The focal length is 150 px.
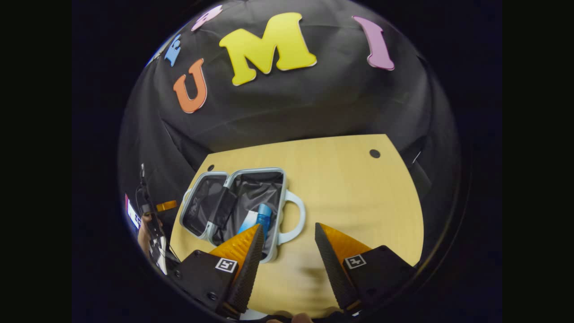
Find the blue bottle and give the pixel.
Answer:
(263, 214)

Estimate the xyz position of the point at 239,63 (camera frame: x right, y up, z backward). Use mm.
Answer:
(-191, 451, -397)

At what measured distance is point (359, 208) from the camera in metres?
0.342

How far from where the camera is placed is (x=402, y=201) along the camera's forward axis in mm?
306

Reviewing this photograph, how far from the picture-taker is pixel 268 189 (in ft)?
1.489

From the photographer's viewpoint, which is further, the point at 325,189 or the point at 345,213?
the point at 325,189

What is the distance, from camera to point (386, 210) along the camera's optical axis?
309mm

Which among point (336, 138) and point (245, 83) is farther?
point (336, 138)

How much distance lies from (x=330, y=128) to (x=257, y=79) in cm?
38.0

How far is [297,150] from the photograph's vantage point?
0.593m

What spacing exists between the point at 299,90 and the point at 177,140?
2.275 feet

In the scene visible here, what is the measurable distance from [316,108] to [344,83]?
0.162 m

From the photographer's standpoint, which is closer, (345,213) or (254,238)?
(254,238)

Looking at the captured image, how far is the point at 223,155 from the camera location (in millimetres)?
719

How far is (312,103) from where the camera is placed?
1.609 ft

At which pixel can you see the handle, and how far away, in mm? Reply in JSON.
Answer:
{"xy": [298, 217], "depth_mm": 381}

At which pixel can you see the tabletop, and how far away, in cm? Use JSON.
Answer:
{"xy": [358, 193], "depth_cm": 37.8}

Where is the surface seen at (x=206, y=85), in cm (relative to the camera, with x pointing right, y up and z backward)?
(-35.3, 38.5, -44.8)

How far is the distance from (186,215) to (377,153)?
2.651 feet

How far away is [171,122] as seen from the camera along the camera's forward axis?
53.9cm

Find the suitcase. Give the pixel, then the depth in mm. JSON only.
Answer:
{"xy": [255, 171], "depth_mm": 484}
